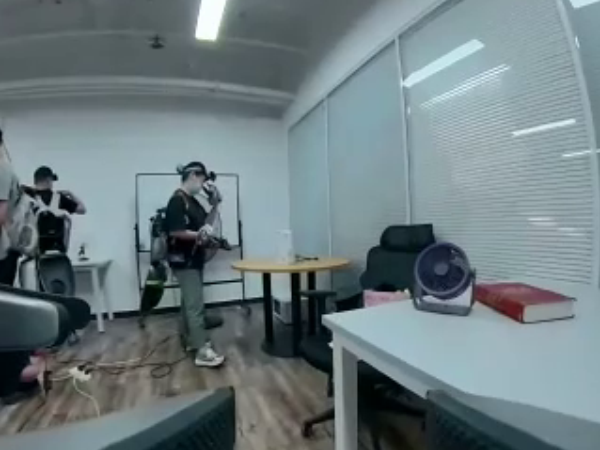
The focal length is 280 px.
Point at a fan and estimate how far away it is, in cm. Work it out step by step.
Position in the image: (442, 275)
Edge pixels: (412, 278), (474, 278)
Size in pixels = 474 - 412 = 62 px
Real size ≈ 16.8 cm
Distance = focal length × real size / size in pixels = 280 × 16.8 / 62 = 75.9 cm
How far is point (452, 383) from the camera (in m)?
0.391
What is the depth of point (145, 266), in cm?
319.1
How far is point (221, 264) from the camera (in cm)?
357.1
